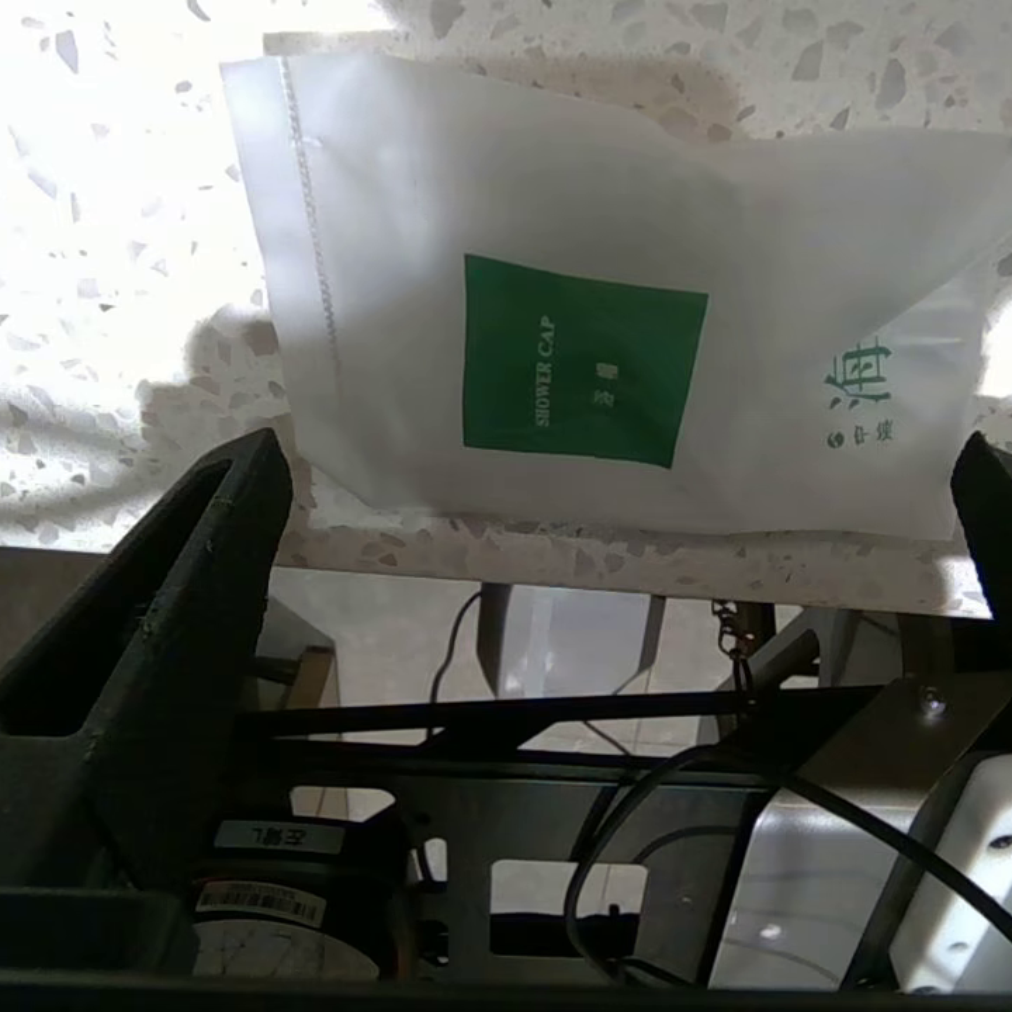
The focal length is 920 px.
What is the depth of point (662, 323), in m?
0.122
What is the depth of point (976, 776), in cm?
30.9
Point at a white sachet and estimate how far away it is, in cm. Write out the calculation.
Pixel: (620, 302)
Endpoints: (266, 267), (981, 354)
Span in pixels = sqrt((981 - 266)^2 + (354 - 267)^2) = 720 px
Actual span: about 9.9 cm
Distance = focal length * actual span / span in pixels = 920 * 9.9 / 720 = 12.7 cm
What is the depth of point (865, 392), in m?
0.127
